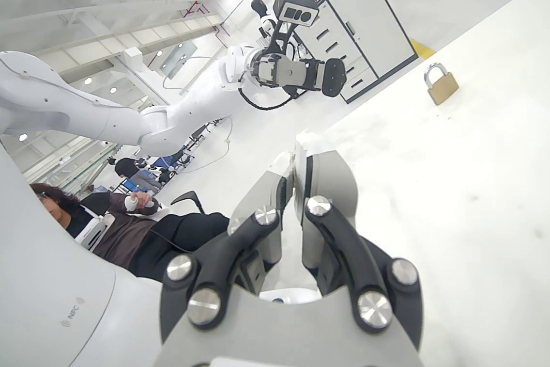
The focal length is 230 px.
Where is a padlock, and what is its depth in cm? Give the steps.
Position in the image: (445, 87)
Endpoints: (428, 88), (452, 75)
Apparent size = √((452 - 428)² + (88 - 75)²) = 27 px
True size ≈ 4.2 cm
Depth = focal length · true size / apparent size = 230 · 4.2 / 27 = 35.8 cm
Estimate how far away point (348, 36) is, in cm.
212.8
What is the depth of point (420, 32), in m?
2.426
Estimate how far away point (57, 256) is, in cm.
30.4
